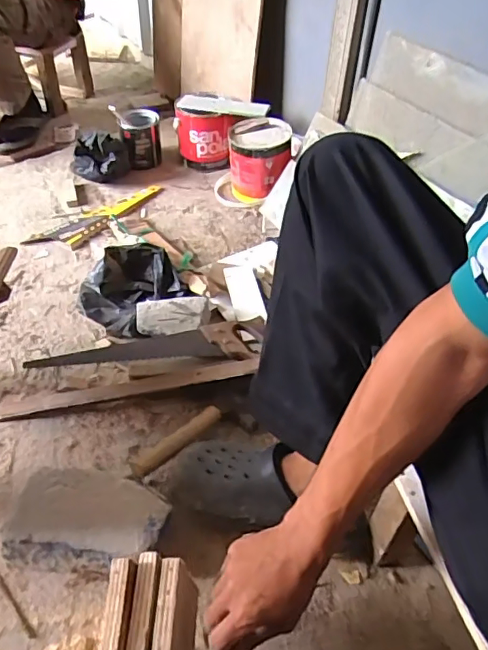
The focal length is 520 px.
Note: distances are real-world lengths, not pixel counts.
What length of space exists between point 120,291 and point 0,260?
1.108 ft

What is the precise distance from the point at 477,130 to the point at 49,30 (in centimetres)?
119.9

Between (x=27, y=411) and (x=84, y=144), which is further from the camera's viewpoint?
(x=84, y=144)

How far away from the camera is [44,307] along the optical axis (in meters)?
1.04

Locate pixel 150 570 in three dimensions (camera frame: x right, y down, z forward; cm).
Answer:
(-9.5, 24.8, 54.6)

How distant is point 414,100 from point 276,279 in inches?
24.10

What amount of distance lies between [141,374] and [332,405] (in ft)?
1.23

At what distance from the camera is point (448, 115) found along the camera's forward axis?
959 millimetres

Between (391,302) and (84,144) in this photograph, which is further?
(84,144)

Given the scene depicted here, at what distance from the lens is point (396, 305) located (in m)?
0.51

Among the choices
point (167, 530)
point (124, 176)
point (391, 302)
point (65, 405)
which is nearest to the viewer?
point (391, 302)

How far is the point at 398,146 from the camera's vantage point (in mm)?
1049

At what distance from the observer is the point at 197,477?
71.9cm

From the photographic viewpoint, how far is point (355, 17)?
43.41 inches

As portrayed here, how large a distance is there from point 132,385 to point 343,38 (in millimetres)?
878

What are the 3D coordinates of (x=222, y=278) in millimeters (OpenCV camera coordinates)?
(-45, -96, 1073)

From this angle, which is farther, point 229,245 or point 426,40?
point 229,245

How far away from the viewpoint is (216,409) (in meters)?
0.84

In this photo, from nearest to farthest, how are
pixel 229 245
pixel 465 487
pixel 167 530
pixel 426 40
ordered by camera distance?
1. pixel 465 487
2. pixel 167 530
3. pixel 426 40
4. pixel 229 245

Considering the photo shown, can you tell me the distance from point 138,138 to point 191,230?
325 millimetres

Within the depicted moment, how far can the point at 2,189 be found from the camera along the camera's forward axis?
4.215 ft

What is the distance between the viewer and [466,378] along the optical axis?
1.327ft

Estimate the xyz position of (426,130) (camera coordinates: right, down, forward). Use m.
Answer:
(0.353, -0.376, 1.000)
